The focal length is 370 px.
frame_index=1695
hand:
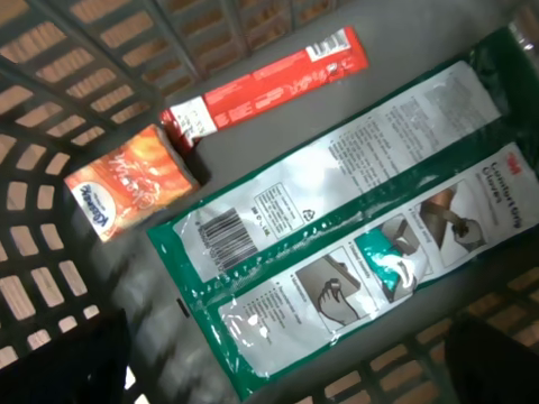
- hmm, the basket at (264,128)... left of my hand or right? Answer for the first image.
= left
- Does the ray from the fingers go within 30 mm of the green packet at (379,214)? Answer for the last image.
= No.
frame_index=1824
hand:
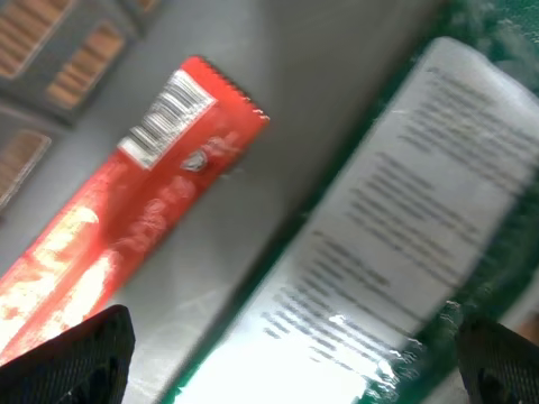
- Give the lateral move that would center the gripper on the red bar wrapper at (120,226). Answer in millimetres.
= left 54
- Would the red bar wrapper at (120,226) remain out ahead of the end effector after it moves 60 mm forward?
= No.
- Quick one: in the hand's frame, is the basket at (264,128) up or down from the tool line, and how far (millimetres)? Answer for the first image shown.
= up 2
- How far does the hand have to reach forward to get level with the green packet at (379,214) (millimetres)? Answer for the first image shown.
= 156
